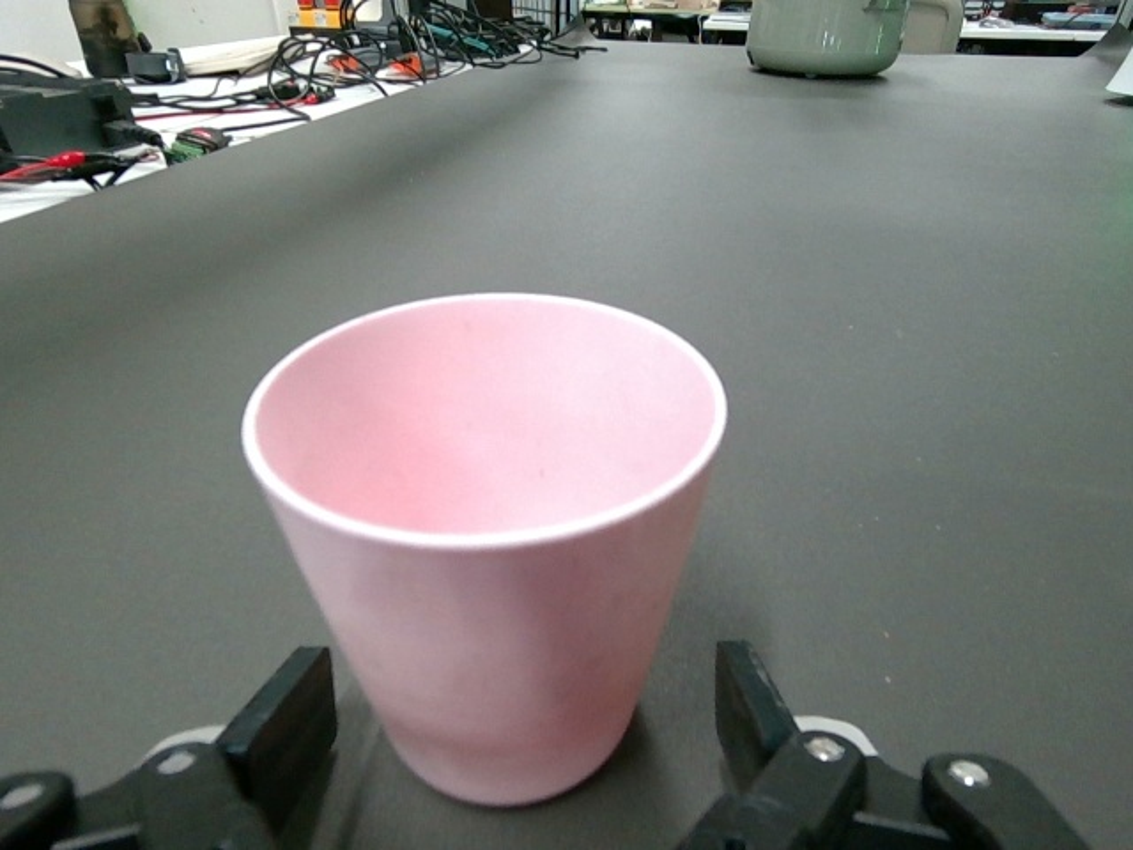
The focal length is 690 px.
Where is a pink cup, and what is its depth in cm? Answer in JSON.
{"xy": [478, 464], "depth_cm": 15.3}
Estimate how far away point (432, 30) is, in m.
1.205
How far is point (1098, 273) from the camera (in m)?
0.384
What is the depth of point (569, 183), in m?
0.532
